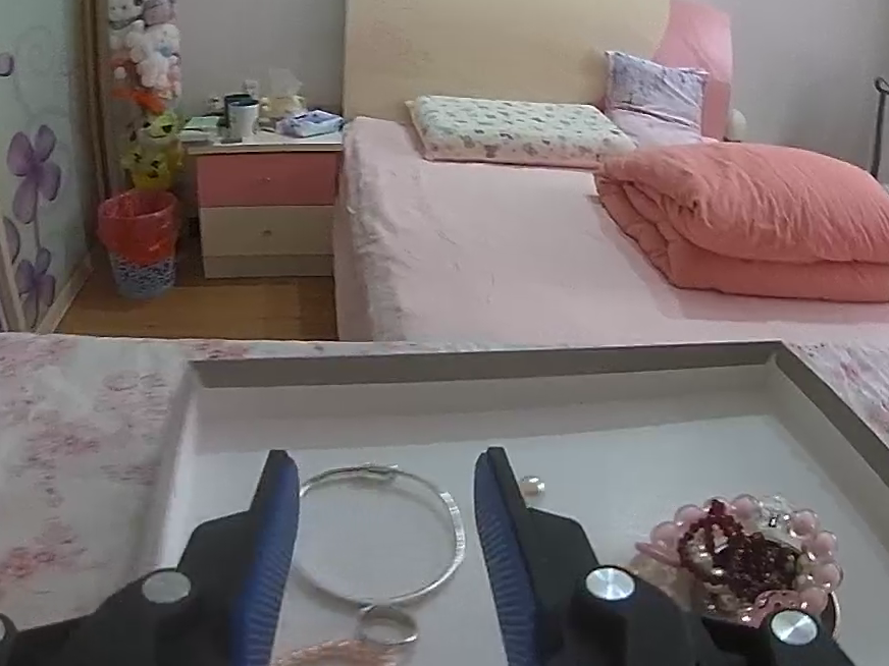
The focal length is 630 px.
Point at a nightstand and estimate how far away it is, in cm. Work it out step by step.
Location: (267, 191)
Edges: (264, 131), (268, 275)
Size in pixels = √((268 - 264)² + (275 - 131)²) = 144 px
Physical size ≈ 45.7 cm
Depth = focal length × physical size / size in pixels = 630 × 45.7 / 144 = 199.9 cm
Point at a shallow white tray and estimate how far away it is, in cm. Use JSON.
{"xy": [646, 431], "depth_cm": 29.2}
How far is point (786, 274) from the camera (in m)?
1.086
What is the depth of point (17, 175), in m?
1.427
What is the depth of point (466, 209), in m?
1.411
